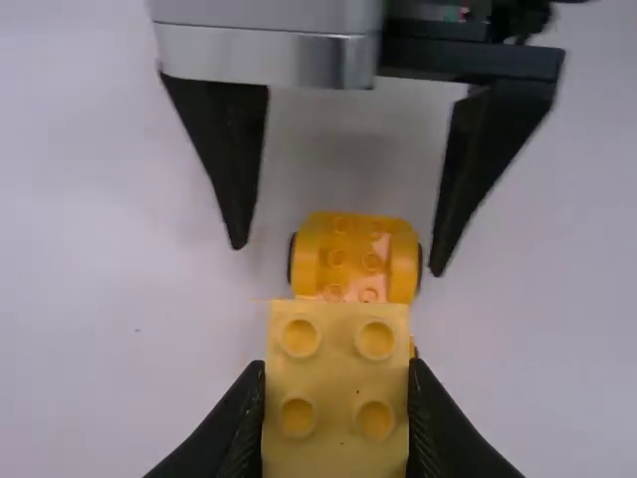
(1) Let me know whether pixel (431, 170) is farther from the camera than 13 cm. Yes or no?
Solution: yes
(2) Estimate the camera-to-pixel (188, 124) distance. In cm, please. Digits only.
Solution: 13.5
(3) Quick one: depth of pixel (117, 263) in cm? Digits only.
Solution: 20.3
